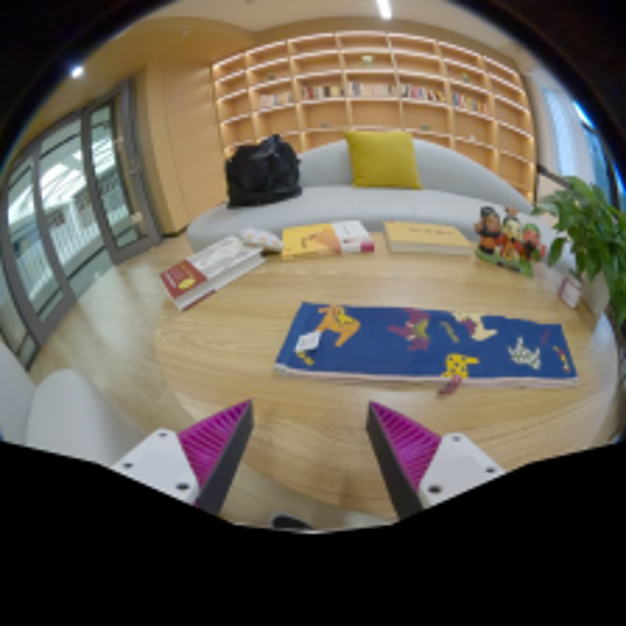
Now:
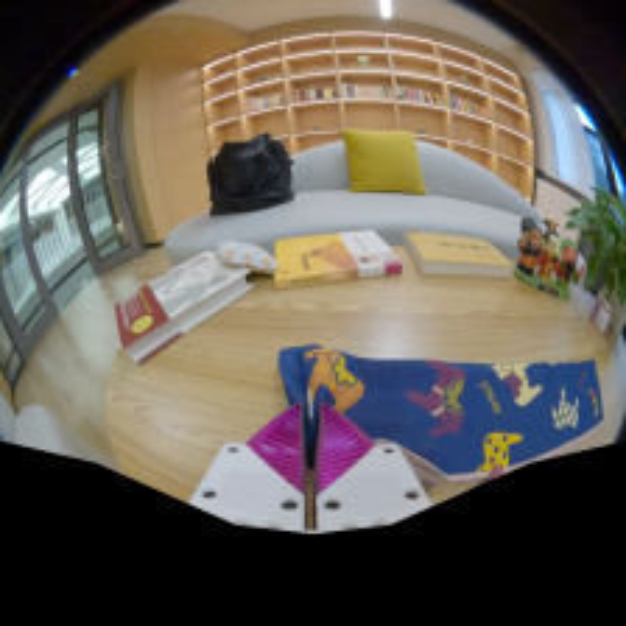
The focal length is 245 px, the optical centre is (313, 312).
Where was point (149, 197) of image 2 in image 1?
[166, 190]
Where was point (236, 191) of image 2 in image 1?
[250, 187]
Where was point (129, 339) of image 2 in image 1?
[177, 293]
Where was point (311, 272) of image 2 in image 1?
[307, 250]
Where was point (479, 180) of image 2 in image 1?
[473, 175]
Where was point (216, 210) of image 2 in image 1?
[233, 204]
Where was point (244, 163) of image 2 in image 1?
[257, 163]
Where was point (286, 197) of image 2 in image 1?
[295, 191]
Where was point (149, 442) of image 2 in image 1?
[190, 354]
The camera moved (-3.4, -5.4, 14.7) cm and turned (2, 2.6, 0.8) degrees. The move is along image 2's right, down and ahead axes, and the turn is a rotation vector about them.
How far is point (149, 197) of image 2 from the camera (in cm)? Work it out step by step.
In image 1: (166, 190)
Lens distortion: too large to triangulate
Depth ≈ 169.2 cm
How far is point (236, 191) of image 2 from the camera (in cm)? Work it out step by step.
In image 1: (250, 187)
Lens distortion: too large to triangulate
Depth ≈ 86.6 cm
